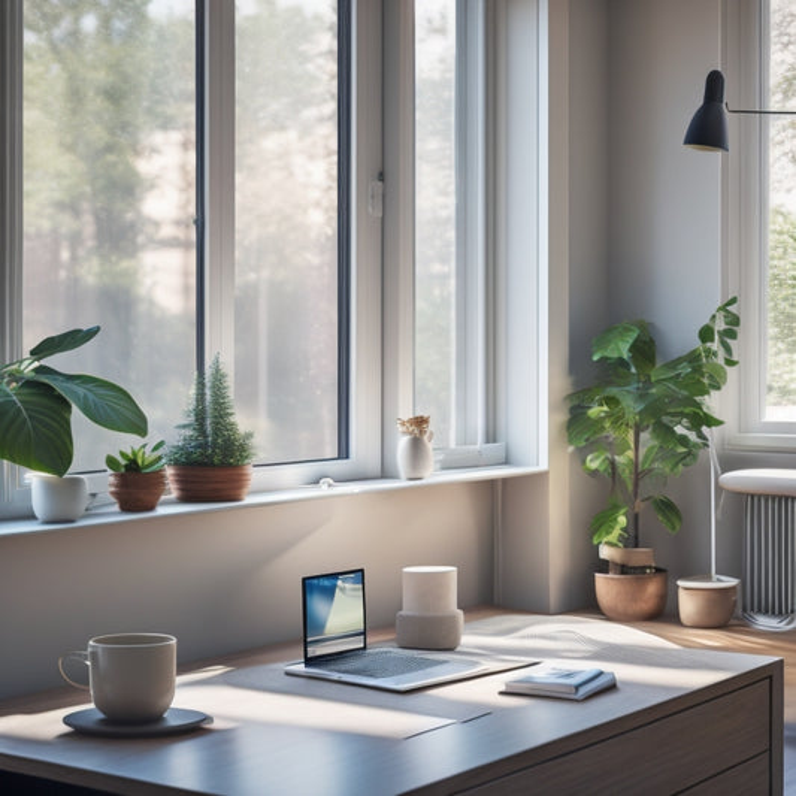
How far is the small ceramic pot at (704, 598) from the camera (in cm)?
418.8
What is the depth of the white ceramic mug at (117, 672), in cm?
186.4
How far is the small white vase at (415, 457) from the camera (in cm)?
395.5
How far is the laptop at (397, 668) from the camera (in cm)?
232.6
